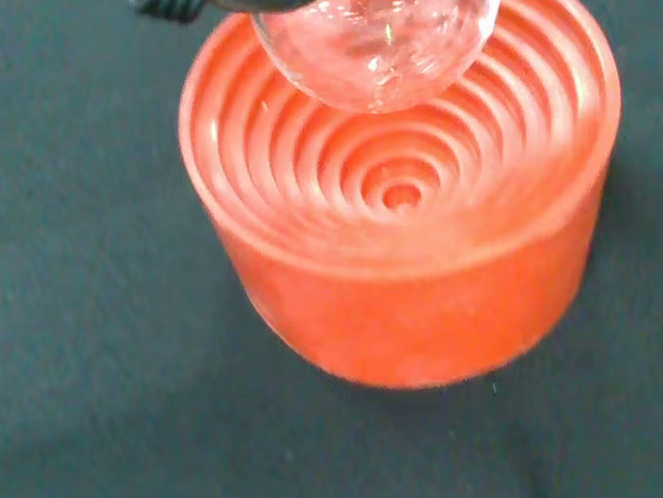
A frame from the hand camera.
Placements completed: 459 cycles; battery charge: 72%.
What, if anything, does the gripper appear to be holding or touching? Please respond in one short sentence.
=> The gripper appears to be holding a clear, rounded object.
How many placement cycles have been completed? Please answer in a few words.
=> 459 cycles
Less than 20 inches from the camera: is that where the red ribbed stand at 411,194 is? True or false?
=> True.
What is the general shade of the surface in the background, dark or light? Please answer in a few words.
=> A dark shade.
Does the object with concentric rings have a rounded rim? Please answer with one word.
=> Yes
